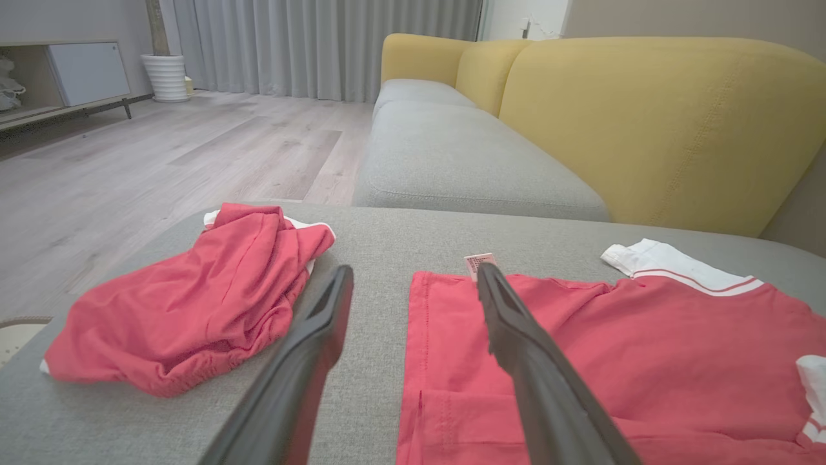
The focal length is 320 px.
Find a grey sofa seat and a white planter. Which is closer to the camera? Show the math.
Grey sofa seat: pixel (451, 161), depth ≈ 72.6 cm
White planter: pixel (166, 77), depth ≈ 261.7 cm
Comparison: 72.6 < 261.7
Closer: grey sofa seat
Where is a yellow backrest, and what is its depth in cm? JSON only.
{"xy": [645, 116], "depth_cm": 66.1}
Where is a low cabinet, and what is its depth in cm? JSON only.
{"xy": [84, 72], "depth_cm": 172.8}
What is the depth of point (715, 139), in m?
0.547
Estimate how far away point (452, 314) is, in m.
0.263
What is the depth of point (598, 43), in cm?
88.4
